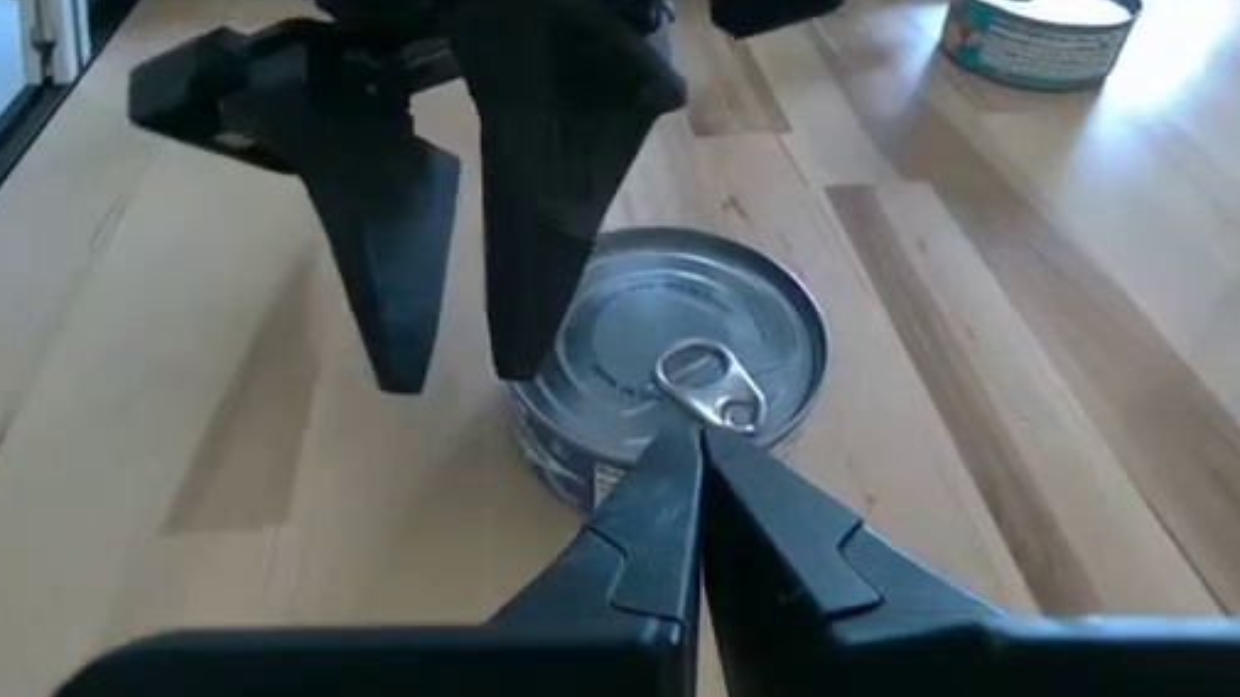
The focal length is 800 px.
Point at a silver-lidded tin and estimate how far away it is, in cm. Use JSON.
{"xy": [1044, 13], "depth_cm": 36.4}
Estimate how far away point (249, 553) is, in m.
0.195
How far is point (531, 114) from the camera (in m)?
0.163
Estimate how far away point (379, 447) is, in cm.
21.9
